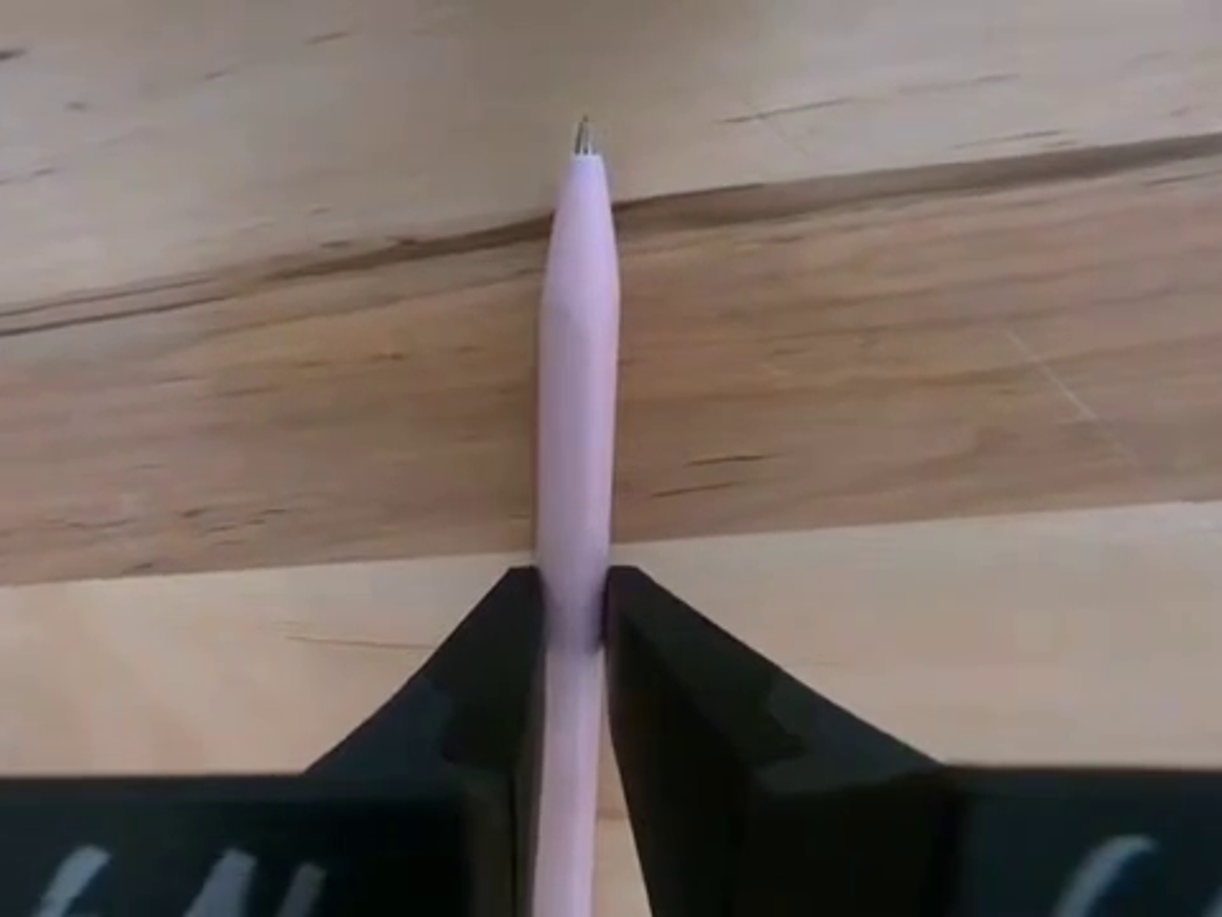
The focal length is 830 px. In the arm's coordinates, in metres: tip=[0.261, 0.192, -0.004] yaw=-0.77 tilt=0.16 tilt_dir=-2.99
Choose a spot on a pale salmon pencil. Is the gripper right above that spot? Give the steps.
Pale salmon pencil: pixel (571, 459)
Where the gripper would land: (584, 575)
Error right in the picture ≈ -0.003 m
Error up in the picture ≈ 0.019 m
Picture right, in the arm's axes = (cos(yaw), sin(yaw)) = (cos(-0.77), sin(-0.77)) = (0.718, -0.696)
Picture up, in the arm's axes = (-sin(yaw), cos(yaw)) = (0.696, 0.718)
Move = error right * picture right + error up * picture up = -0.003 * (0.718, -0.696) + 0.019 * (0.696, 0.718) = (0.011, 0.016) m
Goal = tip + move = (0.261, 0.192) + (0.011, 0.016) = (0.272, 0.208) m
Length of the move = sqrt(0.011^2 + 0.016^2) = 0.019 m
Lined up (within 0.02 m)? 0.019 < 0.02, so yes
